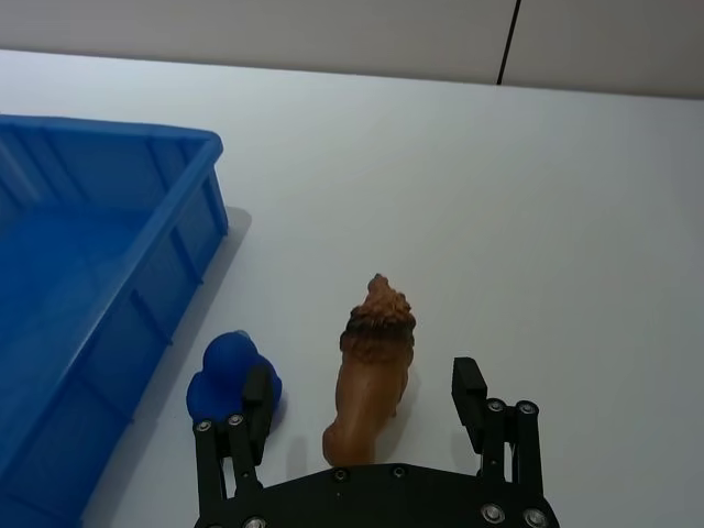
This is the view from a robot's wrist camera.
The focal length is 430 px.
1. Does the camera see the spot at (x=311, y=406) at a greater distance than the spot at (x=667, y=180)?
Nope.
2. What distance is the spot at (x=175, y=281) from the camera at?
About 25.7 centimeters.
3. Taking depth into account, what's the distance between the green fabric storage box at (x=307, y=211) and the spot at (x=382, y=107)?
I can't answer that: there isn't a green fabric storage box in the photo.
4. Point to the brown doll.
(x=371, y=370)
